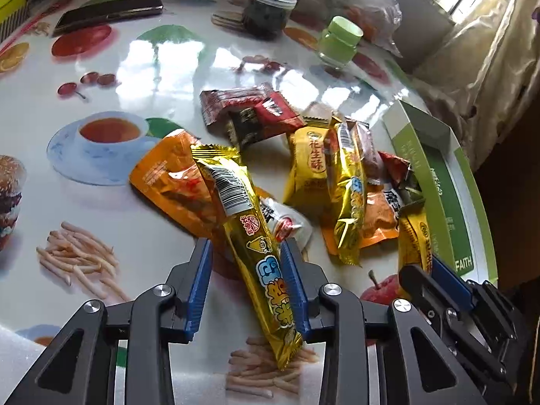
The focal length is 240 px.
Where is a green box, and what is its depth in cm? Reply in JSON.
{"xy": [425, 141], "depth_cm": 27.1}
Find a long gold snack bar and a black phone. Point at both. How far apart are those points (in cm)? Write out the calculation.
Long gold snack bar: pixel (253, 245), depth ≈ 12.1 cm
Black phone: pixel (113, 10), depth ≈ 23.2 cm
Difference across the image ≈ 33.6 cm
Depth difference = 23.2 − 12.1 = 11.1 cm
Straight-line distance = √(difference across the image² + depth difference²) = √(33.6² + 11.1²) = 35.4 cm
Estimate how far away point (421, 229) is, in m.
0.126
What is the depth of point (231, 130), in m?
0.178
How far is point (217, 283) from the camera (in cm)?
13.2
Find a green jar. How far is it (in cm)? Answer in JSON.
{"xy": [339, 40], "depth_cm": 26.1}
